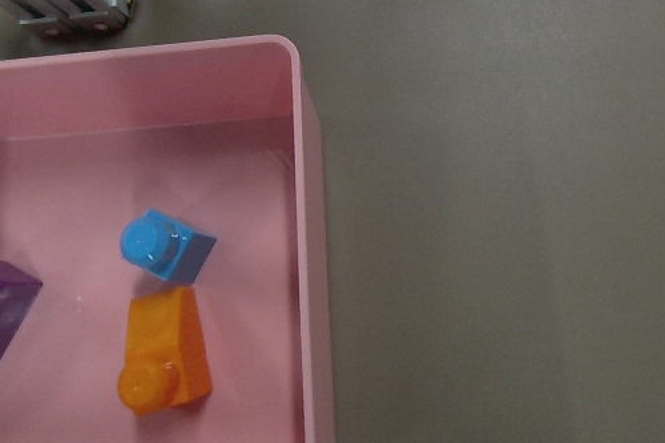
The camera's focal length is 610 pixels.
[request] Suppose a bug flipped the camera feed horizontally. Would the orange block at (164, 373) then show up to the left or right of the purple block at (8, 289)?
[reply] left
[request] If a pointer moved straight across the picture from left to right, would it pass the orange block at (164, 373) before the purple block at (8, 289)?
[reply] no
